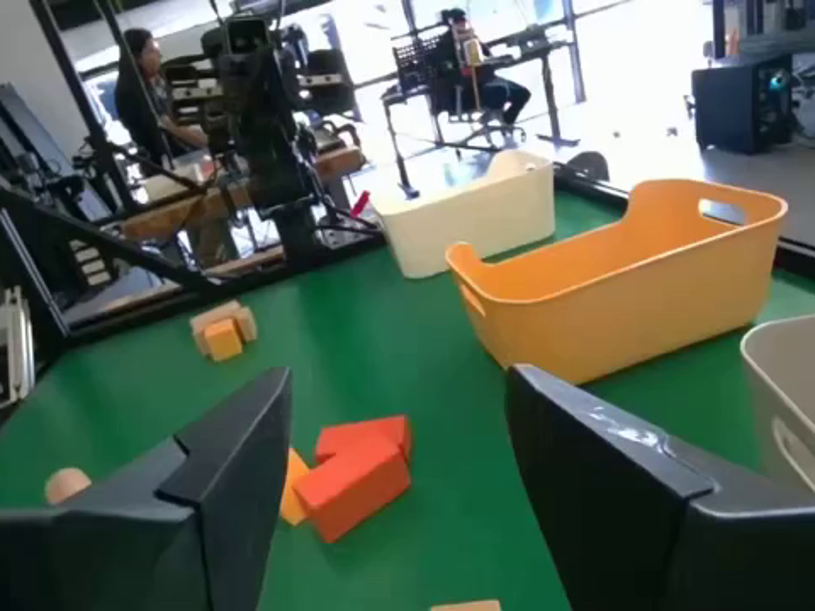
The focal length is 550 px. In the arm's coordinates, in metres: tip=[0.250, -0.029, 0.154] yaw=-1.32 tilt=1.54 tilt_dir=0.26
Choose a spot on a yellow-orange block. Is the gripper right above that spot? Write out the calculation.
Yellow-orange block: pixel (292, 515)
Spot straight below the gripper: below the picture
Error right in the picture: about -0.101 m
Error up in the picture: about 0.158 m
Picture right, in the arm's axes = (cos(yaw), sin(yaw)) = (cos(-1.32), sin(-1.32)) = (0.248, -0.969)
Picture up, in the arm's axes = (-sin(yaw), cos(yaw)) = (0.969, 0.248)
Move = error right * picture right + error up * picture up = -0.101 * (0.248, -0.969) + 0.158 * (0.969, 0.248) = (0.128, 0.137) m
Goal = tip + move = (0.250, -0.029) + (0.128, 0.137) = (0.378, 0.108) m
Length of the move = sqrt(0.128^2 + 0.137^2) = 0.187 m
Lined up (within 0.02 m)? 0.187 >= 0.02, so no
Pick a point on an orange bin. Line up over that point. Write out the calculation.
Orange bin: pixel (652, 282)
Spot straight below the gripper: below the picture
Error right in the picture: about 0.140 m
Error up in the picture: about 0.211 m
Picture right, in the arm's axes = (cos(yaw), sin(yaw)) = (cos(-1.32), sin(-1.32)) = (0.248, -0.969)
Picture up, in the arm's axes = (-sin(yaw), cos(yaw)) = (0.969, 0.248)
Move = error right * picture right + error up * picture up = 0.140 * (0.248, -0.969) + 0.211 * (0.969, 0.248) = (0.239, -0.083) m
Goal = tip + move = (0.250, -0.029) + (0.239, -0.083) = (0.489, -0.112) m
Length of the move = sqrt(0.239^2 + (-0.083)^2) = 0.253 m
Lined up to begin with (within 0.02 m)? 0.253 >= 0.02, so no
